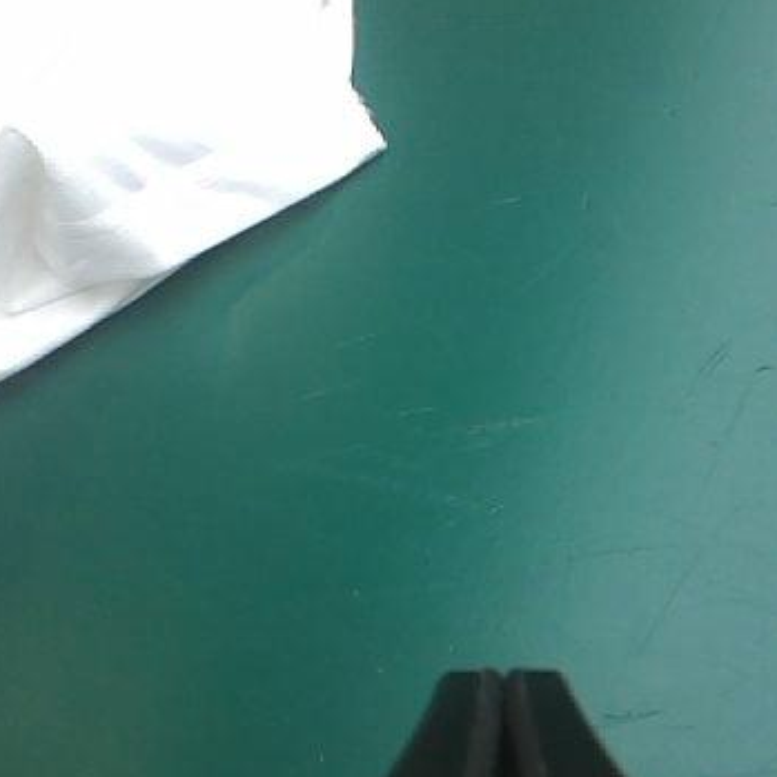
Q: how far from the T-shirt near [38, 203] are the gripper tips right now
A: 264 mm
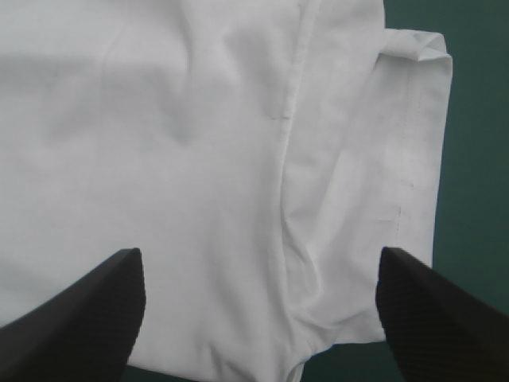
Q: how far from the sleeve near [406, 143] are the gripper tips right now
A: 137 mm
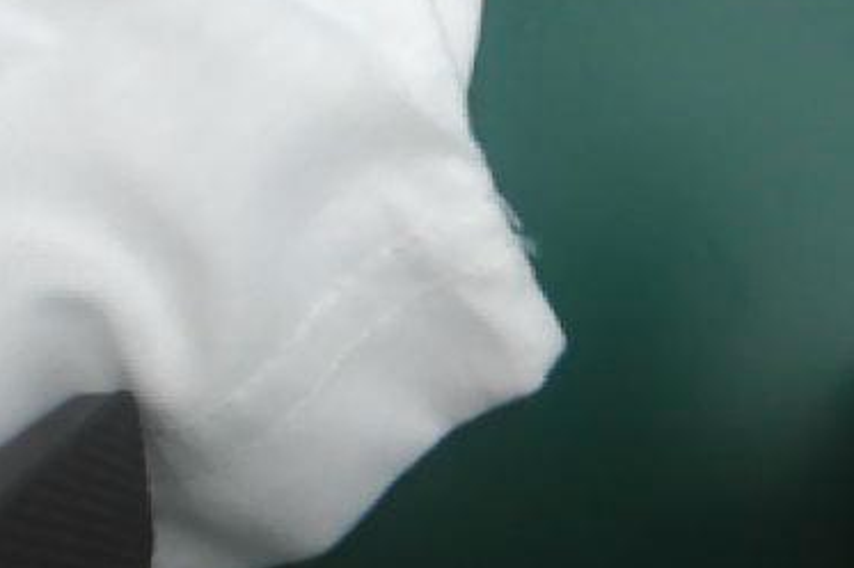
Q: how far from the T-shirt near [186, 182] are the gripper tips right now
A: 47 mm
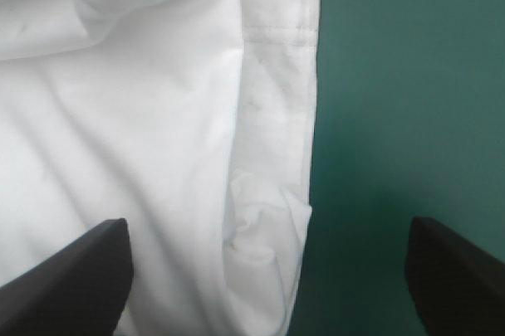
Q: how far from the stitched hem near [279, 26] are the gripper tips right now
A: 91 mm
